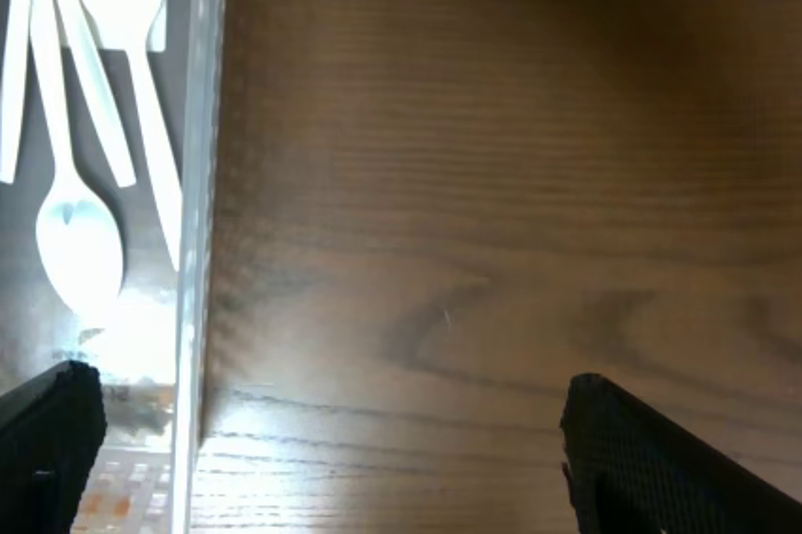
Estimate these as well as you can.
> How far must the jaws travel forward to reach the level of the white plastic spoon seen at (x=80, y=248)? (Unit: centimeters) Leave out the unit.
16.7
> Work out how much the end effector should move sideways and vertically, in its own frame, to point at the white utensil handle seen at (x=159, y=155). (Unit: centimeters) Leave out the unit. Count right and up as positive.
(-7.6, -2.7)
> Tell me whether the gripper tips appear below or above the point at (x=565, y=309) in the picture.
below
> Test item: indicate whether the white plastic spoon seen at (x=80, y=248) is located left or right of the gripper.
left
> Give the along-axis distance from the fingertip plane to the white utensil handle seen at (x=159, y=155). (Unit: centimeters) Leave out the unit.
18.2
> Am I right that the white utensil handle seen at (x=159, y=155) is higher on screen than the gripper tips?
yes
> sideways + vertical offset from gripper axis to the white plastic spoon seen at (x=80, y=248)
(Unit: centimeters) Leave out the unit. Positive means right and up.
(-11.3, -6.6)
